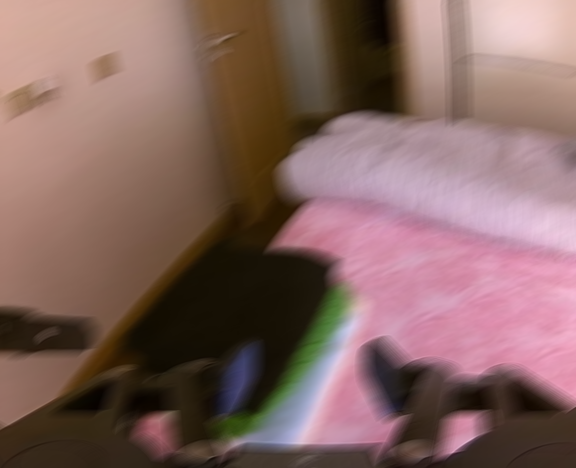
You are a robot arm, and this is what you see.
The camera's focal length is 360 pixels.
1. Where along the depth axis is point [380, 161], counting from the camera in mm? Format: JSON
{"answer_mm": 868}
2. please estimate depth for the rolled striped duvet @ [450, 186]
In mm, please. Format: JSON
{"answer_mm": 769}
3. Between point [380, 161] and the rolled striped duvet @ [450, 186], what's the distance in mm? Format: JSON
{"answer_mm": 189}
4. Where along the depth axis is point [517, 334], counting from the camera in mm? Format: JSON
{"answer_mm": 545}
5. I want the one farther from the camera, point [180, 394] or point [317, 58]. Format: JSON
{"answer": "point [317, 58]"}
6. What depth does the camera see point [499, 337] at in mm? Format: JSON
{"answer_mm": 550}
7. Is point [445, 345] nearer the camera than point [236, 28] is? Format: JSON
{"answer": true}
